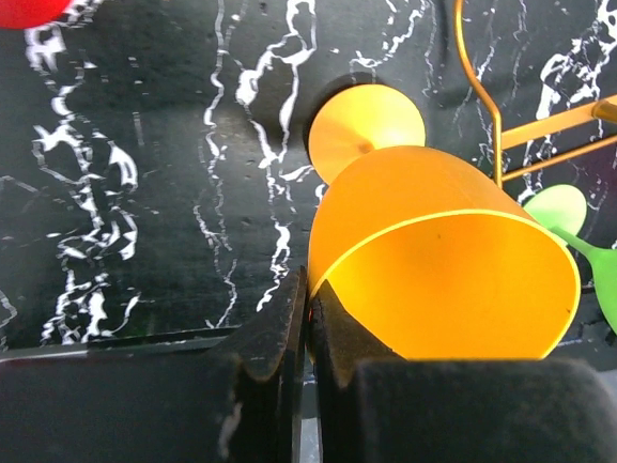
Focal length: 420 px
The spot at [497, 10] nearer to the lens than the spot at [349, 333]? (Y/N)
N
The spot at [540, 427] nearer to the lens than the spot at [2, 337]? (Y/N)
Y
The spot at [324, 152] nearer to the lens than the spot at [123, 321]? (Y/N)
Y
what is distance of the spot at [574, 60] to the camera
~29.0 cm
